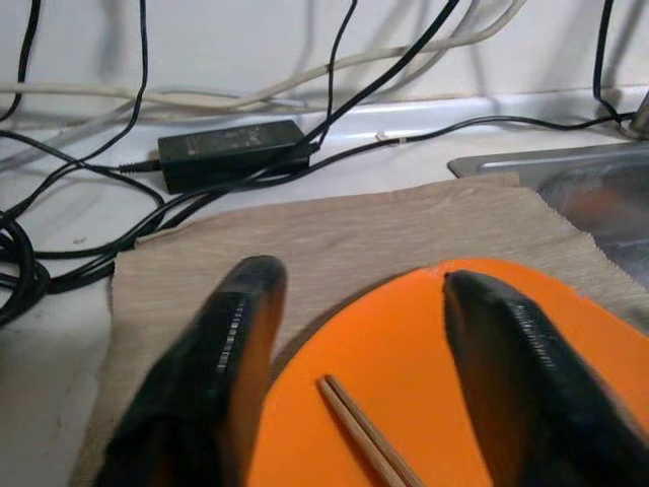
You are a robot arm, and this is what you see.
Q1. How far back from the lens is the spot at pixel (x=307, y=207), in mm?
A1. roughly 334 mm

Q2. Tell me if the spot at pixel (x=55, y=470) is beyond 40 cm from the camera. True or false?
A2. false

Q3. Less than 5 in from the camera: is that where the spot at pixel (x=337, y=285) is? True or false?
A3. false

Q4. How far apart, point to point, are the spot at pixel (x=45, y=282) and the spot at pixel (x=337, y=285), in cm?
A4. roughly 18.4 cm

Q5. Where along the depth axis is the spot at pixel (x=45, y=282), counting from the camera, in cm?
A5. roughly 25.5 cm

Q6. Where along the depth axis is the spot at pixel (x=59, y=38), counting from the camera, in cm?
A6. roughly 33.0 cm

